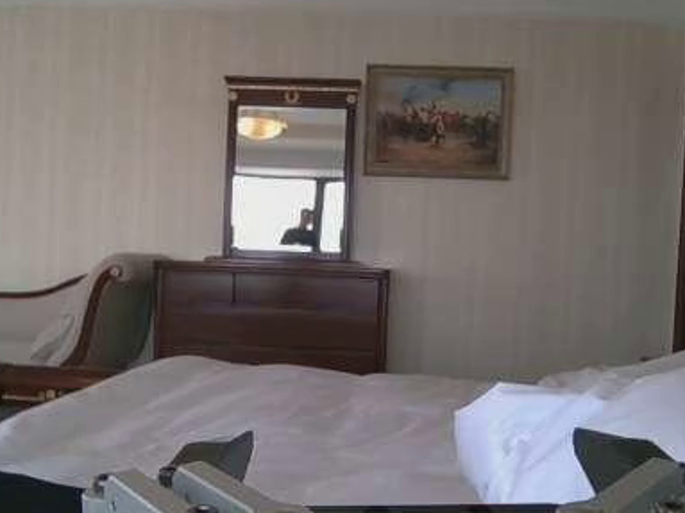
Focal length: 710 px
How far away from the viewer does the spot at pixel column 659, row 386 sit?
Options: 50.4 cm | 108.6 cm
50.4 cm
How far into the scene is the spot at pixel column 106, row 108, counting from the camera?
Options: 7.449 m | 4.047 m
4.047 m
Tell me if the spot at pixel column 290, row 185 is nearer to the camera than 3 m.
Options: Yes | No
No
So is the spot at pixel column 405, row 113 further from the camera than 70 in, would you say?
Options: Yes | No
Yes
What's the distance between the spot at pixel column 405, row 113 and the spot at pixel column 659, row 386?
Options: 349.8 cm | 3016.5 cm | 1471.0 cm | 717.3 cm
349.8 cm
